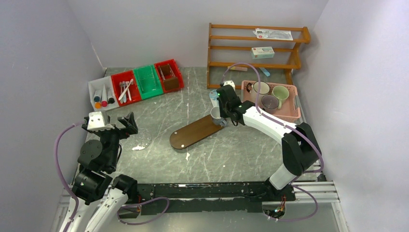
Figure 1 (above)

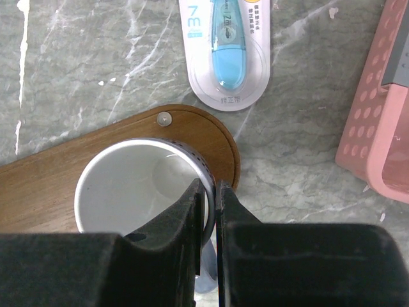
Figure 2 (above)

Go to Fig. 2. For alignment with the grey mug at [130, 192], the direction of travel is left.
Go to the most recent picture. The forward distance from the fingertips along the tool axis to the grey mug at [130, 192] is 9 millimetres.
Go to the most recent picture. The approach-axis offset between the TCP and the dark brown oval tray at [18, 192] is 35 millimetres.
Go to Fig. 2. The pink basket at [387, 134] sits 107 millimetres from the gripper's fingertips.
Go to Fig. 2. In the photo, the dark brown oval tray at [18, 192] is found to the left of the gripper.
